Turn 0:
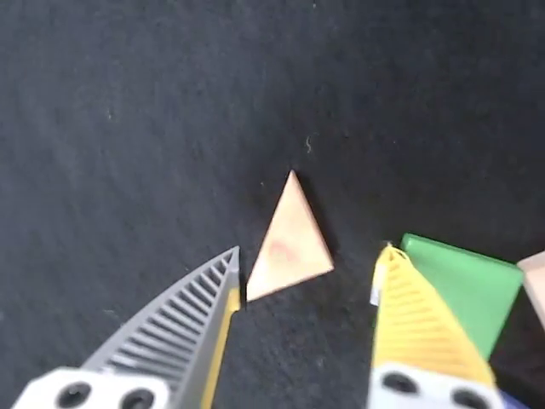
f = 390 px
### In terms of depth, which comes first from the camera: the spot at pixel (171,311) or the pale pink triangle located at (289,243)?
The spot at pixel (171,311).

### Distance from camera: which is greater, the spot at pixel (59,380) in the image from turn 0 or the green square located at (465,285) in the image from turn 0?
The green square located at (465,285) in the image from turn 0.

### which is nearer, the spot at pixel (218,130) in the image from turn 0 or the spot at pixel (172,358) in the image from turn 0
The spot at pixel (172,358) in the image from turn 0.

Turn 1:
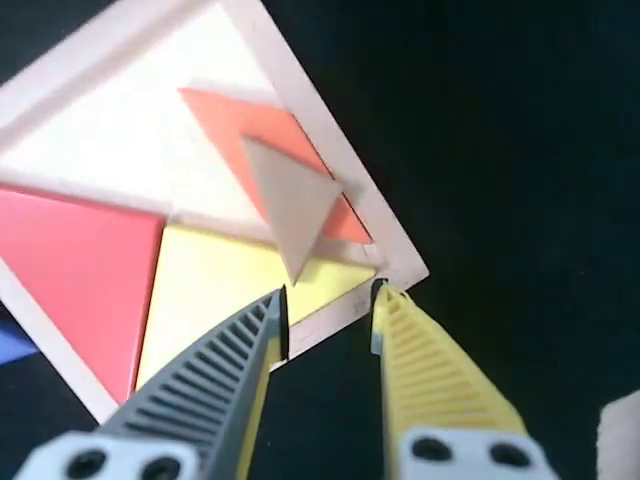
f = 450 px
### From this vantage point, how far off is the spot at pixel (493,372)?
~15.7cm.

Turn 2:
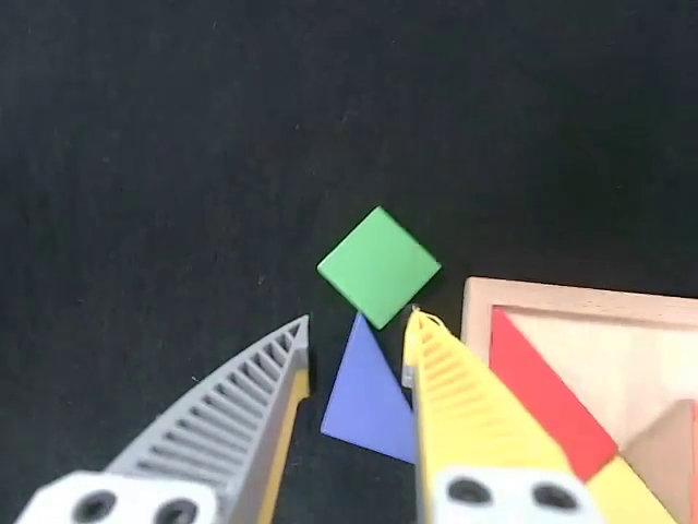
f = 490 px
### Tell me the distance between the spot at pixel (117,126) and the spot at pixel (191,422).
~16.0cm.

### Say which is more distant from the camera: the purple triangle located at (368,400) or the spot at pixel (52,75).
The spot at pixel (52,75).

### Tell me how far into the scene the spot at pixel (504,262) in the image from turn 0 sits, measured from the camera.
~11.4cm.

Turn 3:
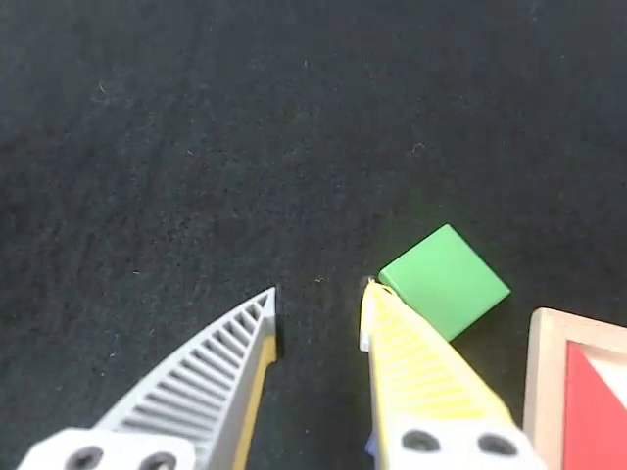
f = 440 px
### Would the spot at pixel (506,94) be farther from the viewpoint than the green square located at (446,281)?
Yep.

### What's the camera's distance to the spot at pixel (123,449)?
~7.0cm.

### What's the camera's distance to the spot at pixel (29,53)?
~22.3cm.

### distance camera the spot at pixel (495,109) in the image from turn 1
~14.2cm.

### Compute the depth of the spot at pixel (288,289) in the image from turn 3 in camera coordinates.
~17.1cm.

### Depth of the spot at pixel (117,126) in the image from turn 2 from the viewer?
~20.8cm.

